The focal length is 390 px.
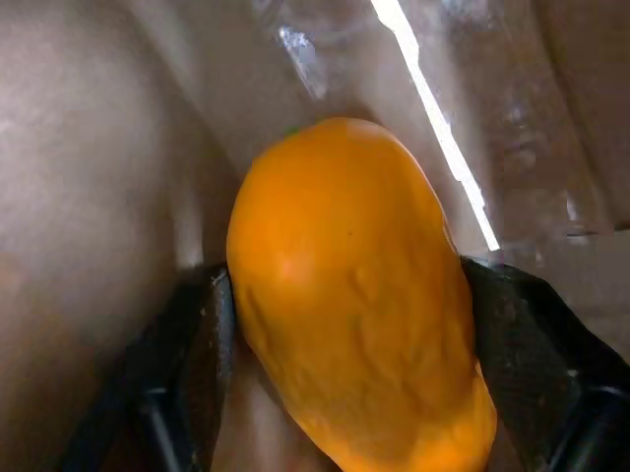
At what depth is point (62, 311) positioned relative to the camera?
74 mm

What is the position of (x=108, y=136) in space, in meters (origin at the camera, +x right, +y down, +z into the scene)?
(-0.044, -0.022, 0.084)

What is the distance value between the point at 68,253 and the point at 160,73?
1.92 inches

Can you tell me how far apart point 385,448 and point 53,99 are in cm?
10.0

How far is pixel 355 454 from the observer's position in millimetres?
82

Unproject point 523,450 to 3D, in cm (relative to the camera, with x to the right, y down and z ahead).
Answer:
(4.0, 4.0, 7.0)

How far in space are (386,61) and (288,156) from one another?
7.6cm

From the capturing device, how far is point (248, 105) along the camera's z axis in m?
0.111

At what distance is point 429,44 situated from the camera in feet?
0.434

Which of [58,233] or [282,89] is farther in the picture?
[282,89]

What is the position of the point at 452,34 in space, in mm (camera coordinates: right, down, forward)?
(50, -69, 131)

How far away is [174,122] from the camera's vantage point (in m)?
0.095

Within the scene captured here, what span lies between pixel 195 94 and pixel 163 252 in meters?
0.042

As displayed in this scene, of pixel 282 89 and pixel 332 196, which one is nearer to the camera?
pixel 332 196

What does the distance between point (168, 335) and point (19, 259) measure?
0.033 metres

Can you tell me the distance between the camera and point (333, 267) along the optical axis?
0.072 m

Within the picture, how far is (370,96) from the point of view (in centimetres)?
13.1

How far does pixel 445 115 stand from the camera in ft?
0.438

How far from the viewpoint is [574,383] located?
0.060 metres
